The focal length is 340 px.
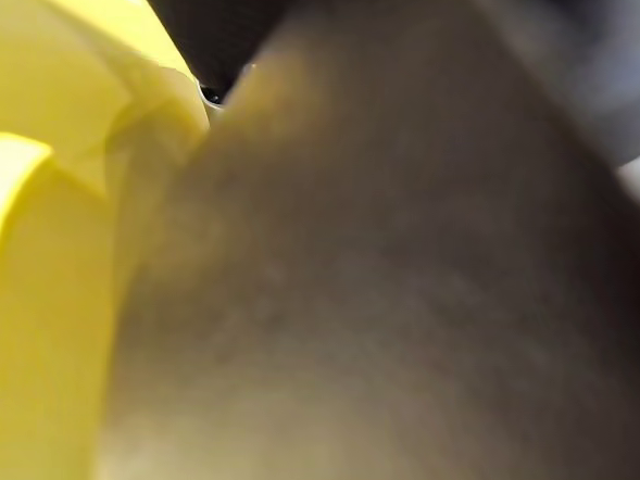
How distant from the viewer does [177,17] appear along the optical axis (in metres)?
0.069

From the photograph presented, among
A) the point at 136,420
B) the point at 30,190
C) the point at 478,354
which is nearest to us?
the point at 478,354

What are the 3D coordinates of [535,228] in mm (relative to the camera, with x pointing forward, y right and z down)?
(55, 35, -2)

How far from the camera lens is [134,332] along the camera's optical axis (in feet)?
0.282

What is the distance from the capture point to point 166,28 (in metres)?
0.072

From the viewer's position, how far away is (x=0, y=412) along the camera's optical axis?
8.1 cm

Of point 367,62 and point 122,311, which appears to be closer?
point 367,62

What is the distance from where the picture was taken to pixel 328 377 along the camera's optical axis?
0.060 meters

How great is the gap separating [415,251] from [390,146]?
0.021 meters

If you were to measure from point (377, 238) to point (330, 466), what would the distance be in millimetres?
40

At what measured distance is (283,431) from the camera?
2.34 inches

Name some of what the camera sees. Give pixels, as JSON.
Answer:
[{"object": "yellow shelf", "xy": [33, 254]}]

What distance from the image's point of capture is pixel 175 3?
0.067 metres

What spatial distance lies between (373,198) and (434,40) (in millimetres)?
29

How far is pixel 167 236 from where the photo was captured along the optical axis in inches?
3.61

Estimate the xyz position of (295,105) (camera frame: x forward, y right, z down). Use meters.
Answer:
(0.077, -0.005, -0.030)

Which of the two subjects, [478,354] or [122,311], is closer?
[478,354]

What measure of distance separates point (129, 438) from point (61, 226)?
74 millimetres
